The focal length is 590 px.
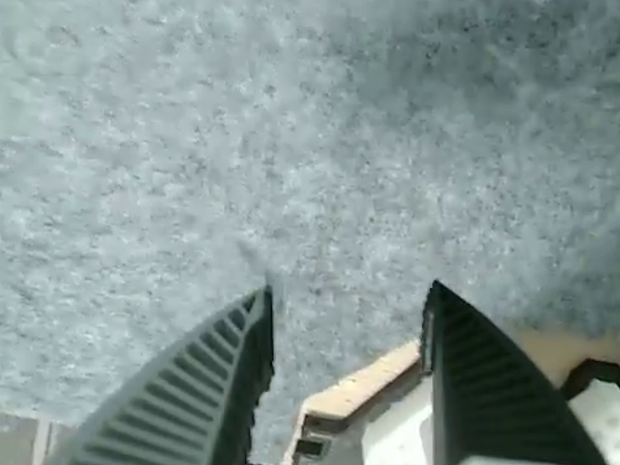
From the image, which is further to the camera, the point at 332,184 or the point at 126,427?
the point at 332,184

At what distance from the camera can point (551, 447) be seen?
0.086 m

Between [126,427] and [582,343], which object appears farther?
[582,343]

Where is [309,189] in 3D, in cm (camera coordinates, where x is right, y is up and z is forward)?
(0.0, 1.3, 18.4)

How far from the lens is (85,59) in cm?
16.1

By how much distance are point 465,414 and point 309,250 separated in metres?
0.103

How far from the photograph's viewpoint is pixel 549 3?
0.525 ft

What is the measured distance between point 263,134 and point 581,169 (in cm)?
10.1

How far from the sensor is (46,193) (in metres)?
0.180

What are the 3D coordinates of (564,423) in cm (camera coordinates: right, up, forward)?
(3.8, -2.9, 9.1)

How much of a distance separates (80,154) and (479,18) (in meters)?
0.121

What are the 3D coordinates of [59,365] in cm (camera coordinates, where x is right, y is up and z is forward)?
(-8.4, -4.4, 20.3)

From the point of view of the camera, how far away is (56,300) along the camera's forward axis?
197 mm

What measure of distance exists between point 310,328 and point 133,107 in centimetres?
9.0

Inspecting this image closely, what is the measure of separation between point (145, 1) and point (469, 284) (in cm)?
13.3

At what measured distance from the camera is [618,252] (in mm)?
201

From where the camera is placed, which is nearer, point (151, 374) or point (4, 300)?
point (151, 374)

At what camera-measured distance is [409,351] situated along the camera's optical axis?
0.197 meters

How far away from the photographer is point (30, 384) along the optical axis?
0.669ft

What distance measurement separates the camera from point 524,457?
0.083 m

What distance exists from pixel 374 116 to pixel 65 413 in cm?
14.4
